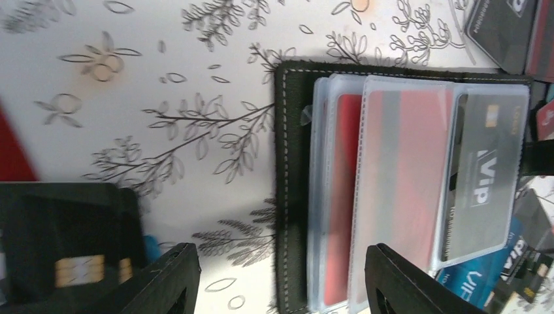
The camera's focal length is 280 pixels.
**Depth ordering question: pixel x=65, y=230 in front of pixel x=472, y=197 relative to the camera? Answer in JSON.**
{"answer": true}

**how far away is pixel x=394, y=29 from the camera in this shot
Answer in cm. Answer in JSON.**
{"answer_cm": 12.1}

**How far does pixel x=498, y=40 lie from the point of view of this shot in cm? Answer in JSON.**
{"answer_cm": 14.8}

